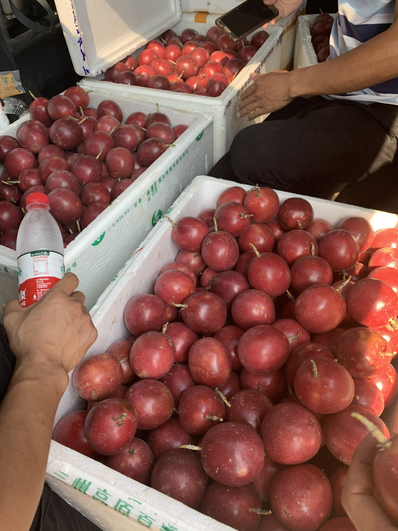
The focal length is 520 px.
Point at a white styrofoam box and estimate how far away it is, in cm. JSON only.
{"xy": [205, 102], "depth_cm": 119.1}
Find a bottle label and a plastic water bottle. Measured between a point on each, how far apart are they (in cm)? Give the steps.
Bottle label: pixel (38, 274), depth ≈ 65.2 cm
Plastic water bottle: pixel (39, 251), depth ≈ 66.4 cm
Difference across the image ≈ 3.1 cm
Depth difference = 66.4 - 65.2 = 1.2 cm
Straight-line distance = √(difference across the image² + depth difference²) = √(3.1² + 1.2²) = 3.3 cm
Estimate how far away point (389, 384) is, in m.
0.698
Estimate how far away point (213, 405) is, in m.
0.657
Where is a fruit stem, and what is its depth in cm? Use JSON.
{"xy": [373, 430], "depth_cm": 41.8}
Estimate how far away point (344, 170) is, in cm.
112.2
